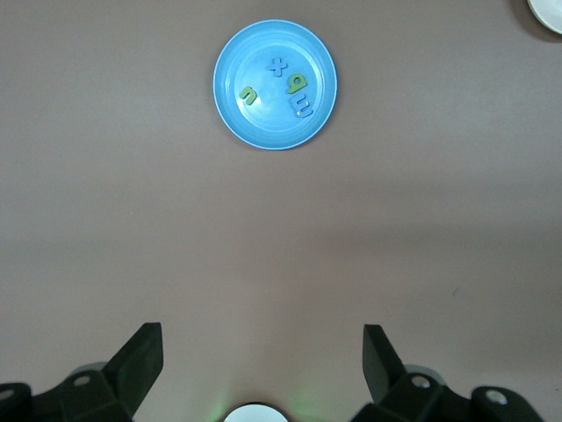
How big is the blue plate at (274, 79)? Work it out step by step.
Actual size ~ 19.8 cm
Edge pixels: (275, 20), (275, 149)
Size in the image = 149 - 20 = 129 px
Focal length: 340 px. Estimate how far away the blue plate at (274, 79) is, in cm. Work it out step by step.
Distance = focal length * actual size / size in the image = 340 * 19.8 / 129 = 52.2 cm
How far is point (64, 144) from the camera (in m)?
0.594
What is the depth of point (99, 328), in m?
0.669
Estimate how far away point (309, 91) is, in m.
0.562
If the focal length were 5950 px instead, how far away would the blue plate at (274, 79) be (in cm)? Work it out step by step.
Distance = focal length * actual size / size in the image = 5950 * 19.8 / 129 = 913.3 cm
